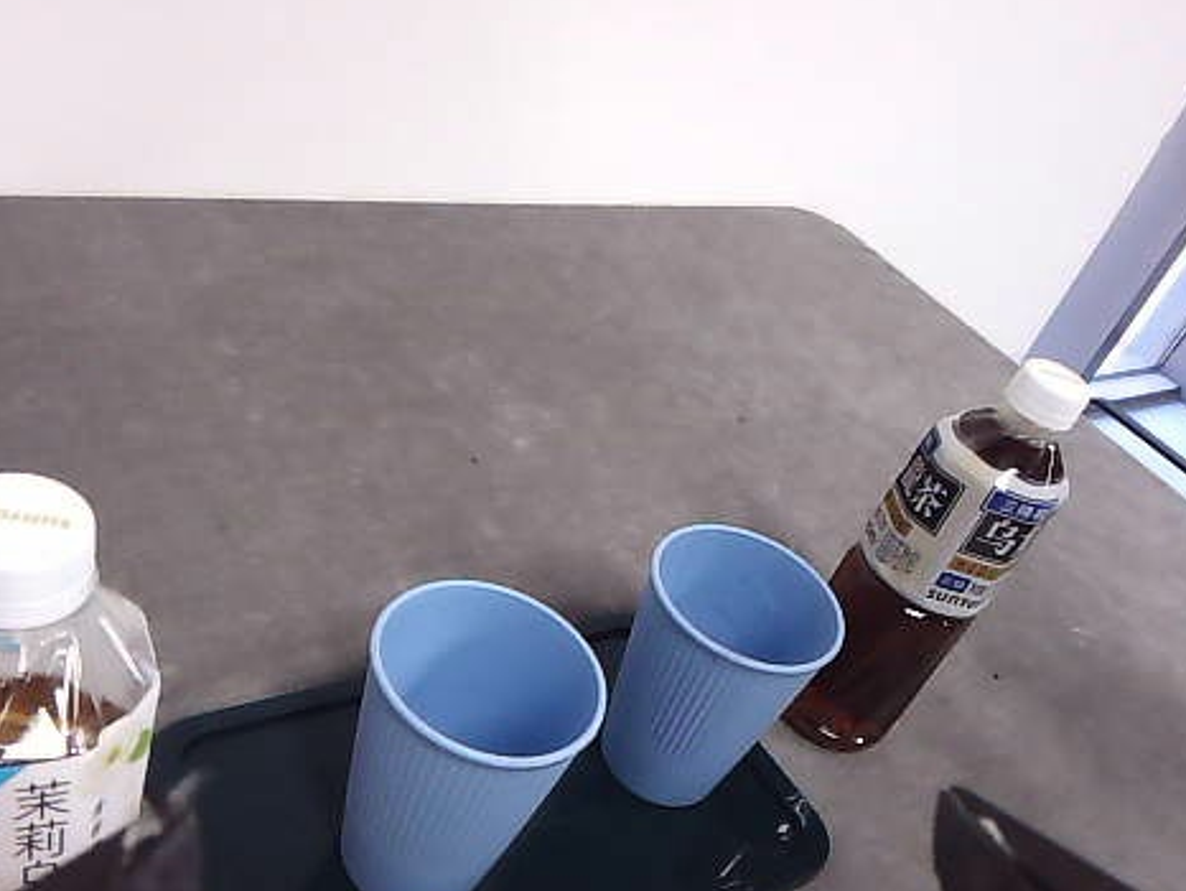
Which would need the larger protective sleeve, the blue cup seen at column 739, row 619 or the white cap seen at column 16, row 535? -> The blue cup
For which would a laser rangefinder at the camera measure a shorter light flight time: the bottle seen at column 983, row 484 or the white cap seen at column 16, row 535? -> The white cap
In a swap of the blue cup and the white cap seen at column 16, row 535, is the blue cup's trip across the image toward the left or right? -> Left
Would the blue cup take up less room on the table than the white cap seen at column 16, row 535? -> No
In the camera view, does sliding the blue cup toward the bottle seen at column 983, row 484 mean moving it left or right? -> Right
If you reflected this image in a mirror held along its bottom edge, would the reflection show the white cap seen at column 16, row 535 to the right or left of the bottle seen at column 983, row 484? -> Left
